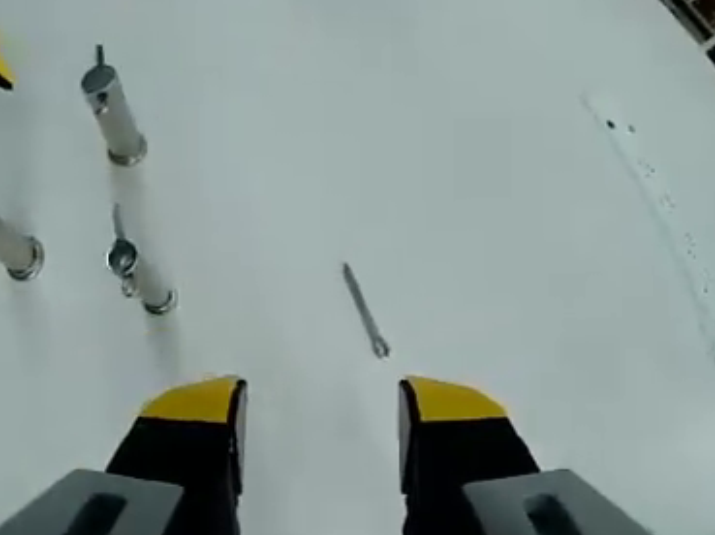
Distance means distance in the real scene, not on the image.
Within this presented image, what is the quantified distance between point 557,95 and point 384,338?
10.26 inches

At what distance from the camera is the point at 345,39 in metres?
0.27

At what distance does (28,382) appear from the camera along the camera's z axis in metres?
0.15

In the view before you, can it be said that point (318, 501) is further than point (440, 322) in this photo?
No

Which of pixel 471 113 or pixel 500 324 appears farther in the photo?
pixel 471 113

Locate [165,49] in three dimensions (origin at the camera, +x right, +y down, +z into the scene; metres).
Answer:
(-0.132, -0.150, 0.233)

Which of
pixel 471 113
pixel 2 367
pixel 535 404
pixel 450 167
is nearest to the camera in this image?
pixel 2 367

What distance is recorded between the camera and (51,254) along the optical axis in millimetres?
174

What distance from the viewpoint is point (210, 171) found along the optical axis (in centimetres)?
21.1

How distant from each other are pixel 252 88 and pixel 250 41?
48 millimetres

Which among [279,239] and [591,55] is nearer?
[279,239]

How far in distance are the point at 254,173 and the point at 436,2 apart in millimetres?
250

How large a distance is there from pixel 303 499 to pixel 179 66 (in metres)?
0.27

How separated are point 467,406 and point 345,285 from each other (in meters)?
0.12

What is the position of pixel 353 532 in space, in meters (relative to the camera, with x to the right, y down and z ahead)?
(0.003, 0.129, 0.168)

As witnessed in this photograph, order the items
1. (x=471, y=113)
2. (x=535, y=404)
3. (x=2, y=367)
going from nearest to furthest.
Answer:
(x=2, y=367)
(x=535, y=404)
(x=471, y=113)

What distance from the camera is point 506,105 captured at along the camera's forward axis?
0.28m

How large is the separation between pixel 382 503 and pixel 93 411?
14.3 centimetres

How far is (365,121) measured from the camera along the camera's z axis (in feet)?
0.81

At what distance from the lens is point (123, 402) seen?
6.42 inches

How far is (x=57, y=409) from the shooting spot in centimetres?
15.2

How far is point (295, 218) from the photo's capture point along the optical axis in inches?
8.41

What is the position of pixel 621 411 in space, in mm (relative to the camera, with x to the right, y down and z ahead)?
(176, 102, 220)
